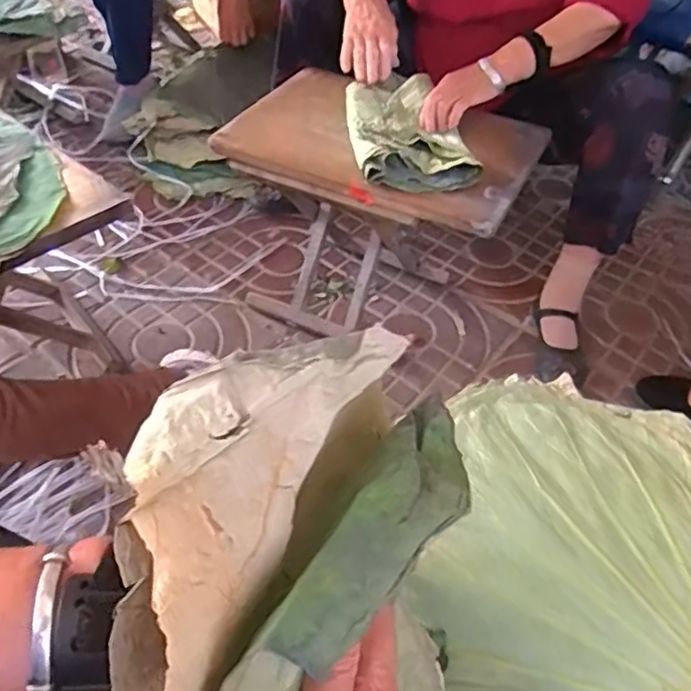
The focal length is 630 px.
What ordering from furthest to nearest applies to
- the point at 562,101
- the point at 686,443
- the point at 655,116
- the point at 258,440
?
the point at 562,101 > the point at 655,116 > the point at 686,443 > the point at 258,440

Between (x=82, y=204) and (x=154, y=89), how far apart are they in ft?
2.967

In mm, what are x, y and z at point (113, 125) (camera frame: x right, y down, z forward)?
(-561, -531, 1532)

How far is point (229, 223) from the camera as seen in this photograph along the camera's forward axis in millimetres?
1366

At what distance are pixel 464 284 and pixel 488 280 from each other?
5.6 cm

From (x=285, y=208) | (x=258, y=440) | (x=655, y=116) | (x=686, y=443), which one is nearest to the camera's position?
(x=258, y=440)

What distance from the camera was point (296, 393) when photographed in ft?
0.822

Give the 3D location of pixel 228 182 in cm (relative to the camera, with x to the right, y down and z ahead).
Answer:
(-26.7, -37.3, 145.0)

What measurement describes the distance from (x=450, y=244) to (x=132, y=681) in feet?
4.005

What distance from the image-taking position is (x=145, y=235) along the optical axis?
51.58 inches

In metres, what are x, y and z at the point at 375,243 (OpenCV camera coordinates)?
(0.052, -0.178, 1.111)

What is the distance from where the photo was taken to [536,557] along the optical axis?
55.1cm

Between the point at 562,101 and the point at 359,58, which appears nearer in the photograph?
the point at 359,58

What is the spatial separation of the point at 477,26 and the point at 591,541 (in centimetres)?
95.1

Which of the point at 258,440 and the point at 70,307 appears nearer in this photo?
the point at 258,440

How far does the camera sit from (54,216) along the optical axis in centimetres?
80.4

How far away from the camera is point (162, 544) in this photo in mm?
203

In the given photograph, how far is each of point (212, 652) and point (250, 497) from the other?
1.99 inches

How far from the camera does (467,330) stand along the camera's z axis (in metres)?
1.192

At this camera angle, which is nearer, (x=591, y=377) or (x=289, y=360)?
(x=289, y=360)

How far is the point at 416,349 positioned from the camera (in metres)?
1.148

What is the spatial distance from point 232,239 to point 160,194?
0.214 metres

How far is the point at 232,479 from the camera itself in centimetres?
22.3
